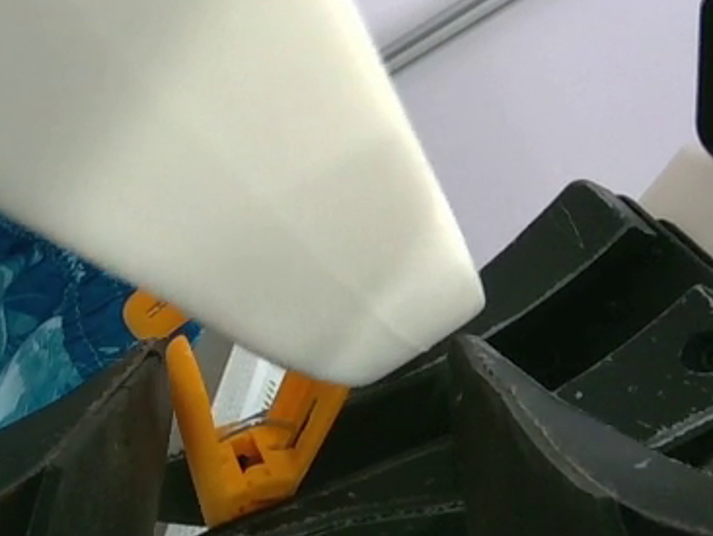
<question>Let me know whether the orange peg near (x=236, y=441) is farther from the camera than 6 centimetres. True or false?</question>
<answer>True</answer>
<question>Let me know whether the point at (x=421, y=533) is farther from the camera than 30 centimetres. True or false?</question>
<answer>False</answer>
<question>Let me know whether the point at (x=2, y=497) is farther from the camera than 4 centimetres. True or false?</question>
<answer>True</answer>
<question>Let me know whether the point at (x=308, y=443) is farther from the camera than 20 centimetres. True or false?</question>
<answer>False</answer>
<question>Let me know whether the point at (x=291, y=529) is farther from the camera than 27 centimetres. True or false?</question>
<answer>False</answer>
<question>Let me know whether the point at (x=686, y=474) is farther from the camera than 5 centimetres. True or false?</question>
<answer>True</answer>
